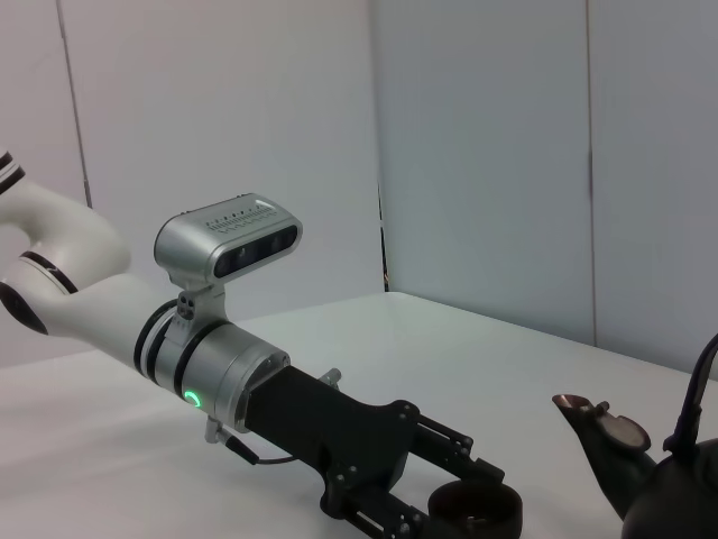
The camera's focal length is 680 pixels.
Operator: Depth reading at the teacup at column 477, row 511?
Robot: About 38.2 centimetres.
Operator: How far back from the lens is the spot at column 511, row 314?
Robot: That's 84.3 centimetres.
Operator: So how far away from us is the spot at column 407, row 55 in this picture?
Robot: 92.0 centimetres.
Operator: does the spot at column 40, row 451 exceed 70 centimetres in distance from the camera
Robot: No
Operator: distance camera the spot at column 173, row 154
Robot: Depth: 85.0 centimetres.
